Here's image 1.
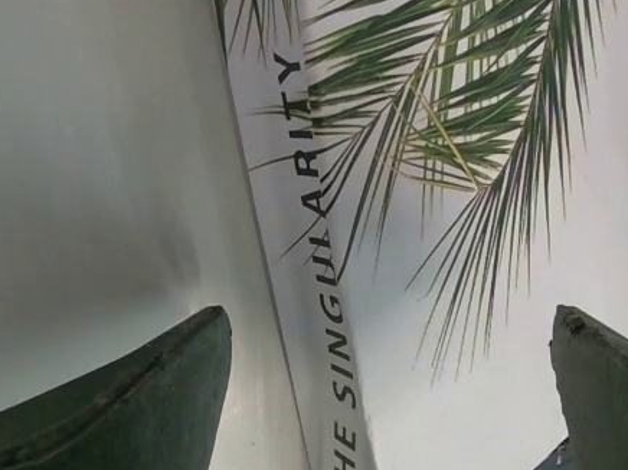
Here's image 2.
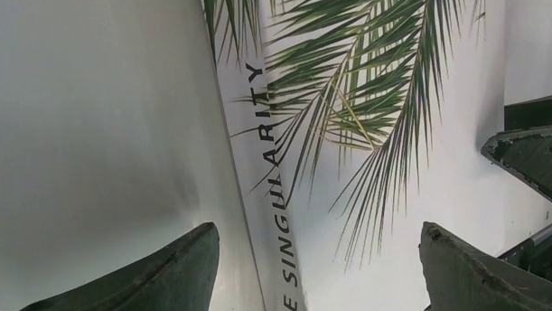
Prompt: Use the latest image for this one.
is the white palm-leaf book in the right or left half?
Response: Right.

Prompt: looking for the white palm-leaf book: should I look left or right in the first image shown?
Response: Right.

